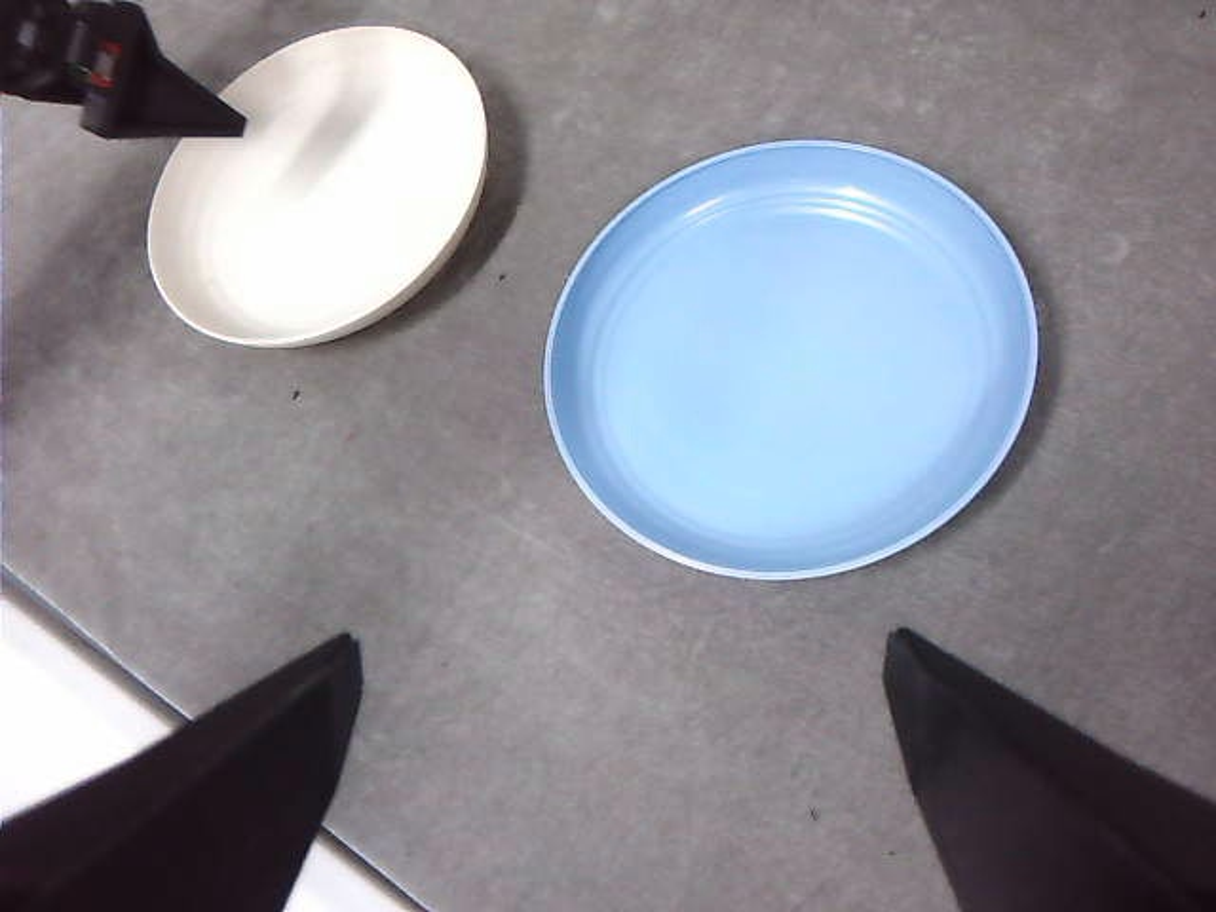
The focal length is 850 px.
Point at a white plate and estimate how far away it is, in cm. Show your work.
Pixel: (297, 228)
Opposite edges: (188, 322), (452, 58)
Apparent size = sqrt((452 - 188)**2 + (322 - 58)**2) = 373 px
Physical size ~ 19.7 cm
Depth = focal length * physical size / apparent size = 850 * 19.7 / 373 = 44.9 cm
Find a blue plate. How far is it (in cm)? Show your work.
Pixel: (791, 352)
Opposite edges: (556, 438), (1026, 281)
Apparent size = sqrt((1026 - 556)**2 + (438 - 281)**2) = 496 px
Physical size ~ 19.9 cm
Depth = focal length * physical size / apparent size = 850 * 19.9 / 496 = 34.1 cm
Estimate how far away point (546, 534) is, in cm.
37.8
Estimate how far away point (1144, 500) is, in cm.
32.3
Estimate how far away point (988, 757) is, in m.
0.09
